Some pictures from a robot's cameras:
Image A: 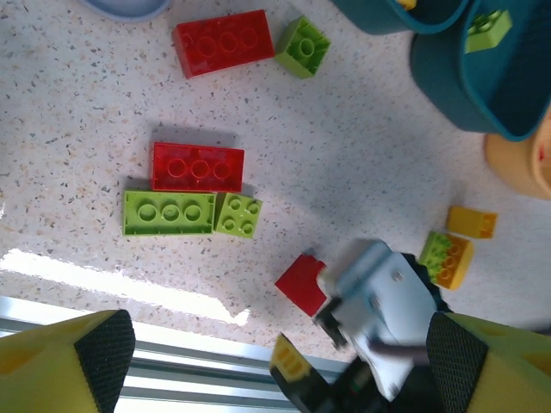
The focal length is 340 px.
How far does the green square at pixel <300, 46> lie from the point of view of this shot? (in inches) Roughly 9.9 in from the viewpoint.
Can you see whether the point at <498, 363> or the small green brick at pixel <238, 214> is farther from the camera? The small green brick at pixel <238, 214> is further.
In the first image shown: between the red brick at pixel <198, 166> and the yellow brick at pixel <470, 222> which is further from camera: The yellow brick is the farther one.
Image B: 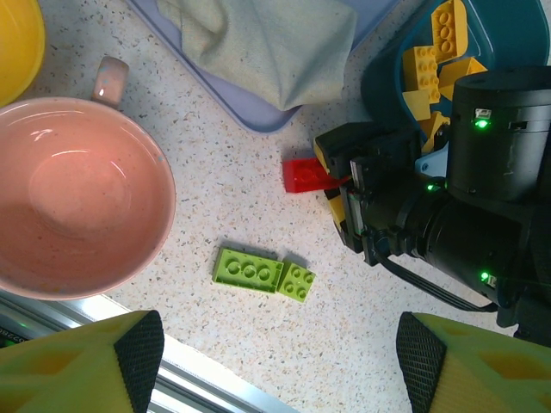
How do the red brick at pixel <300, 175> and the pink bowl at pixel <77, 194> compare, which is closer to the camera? The closer one is the pink bowl.
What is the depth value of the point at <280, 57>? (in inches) I'd estimate 11.9 in.
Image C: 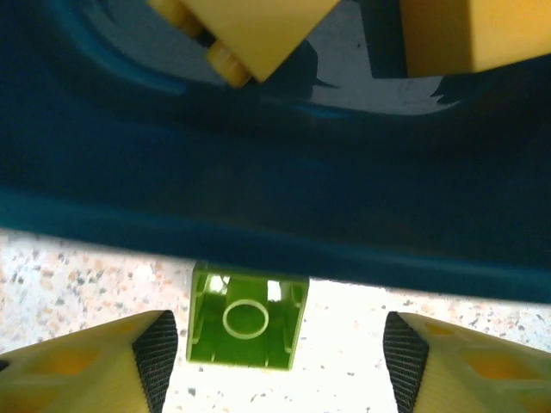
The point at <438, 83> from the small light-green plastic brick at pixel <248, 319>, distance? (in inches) Best guess: 3.4 in.
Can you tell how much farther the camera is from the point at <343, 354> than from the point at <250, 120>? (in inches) About 1.6 in.
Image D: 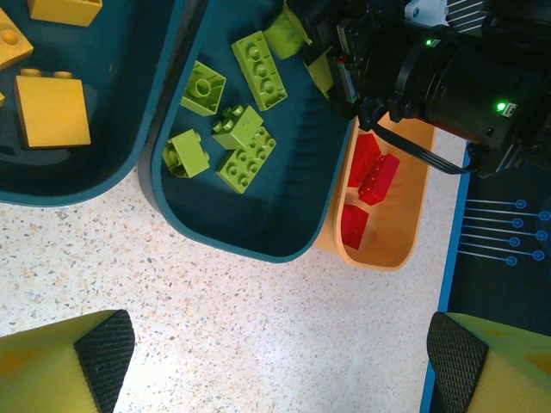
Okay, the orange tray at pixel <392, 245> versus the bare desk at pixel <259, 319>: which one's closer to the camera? The bare desk is closer.
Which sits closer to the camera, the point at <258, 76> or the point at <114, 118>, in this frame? The point at <114, 118>, it seems.
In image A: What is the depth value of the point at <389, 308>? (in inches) Maybe 7.0 in.
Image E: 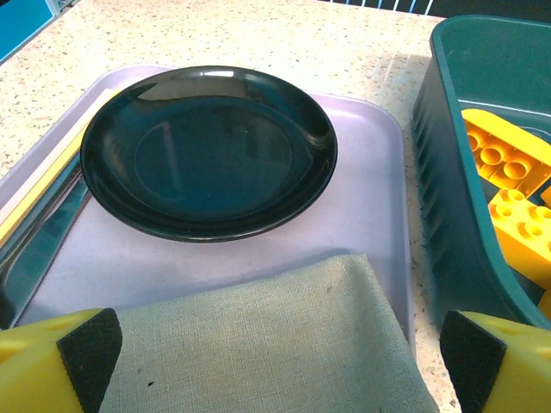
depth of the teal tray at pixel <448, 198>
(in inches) 6.4 in or so.
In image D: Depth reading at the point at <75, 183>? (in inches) 7.9 in, roughly.
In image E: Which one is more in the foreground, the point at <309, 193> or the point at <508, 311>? The point at <508, 311> is nearer.
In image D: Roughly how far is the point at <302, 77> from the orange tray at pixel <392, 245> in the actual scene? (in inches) I get 9.3 in.
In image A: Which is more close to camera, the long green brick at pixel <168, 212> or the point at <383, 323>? That's the point at <383, 323>.
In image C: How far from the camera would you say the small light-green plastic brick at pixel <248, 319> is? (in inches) Close to 3.9 in.
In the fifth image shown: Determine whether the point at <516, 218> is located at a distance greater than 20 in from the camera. no
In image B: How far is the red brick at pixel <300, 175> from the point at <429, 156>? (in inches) ~4.4 in
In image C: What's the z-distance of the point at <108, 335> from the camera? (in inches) Depth: 2.9 in.
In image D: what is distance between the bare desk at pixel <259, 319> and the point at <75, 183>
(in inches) About 9.0 in.
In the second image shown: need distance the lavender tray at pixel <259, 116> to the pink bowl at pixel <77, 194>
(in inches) 6.6 in or so.
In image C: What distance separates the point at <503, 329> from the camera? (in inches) Somewhere near 5.0 in.
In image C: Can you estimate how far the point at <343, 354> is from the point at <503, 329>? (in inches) They're about 2.5 in apart.
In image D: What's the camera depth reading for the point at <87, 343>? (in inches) 2.9 in.
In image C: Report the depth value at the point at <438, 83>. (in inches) That's 3.7 in.
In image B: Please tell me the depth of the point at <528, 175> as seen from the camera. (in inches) Maybe 6.0 in.
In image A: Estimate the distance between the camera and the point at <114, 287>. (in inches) Roughly 9.6 in.
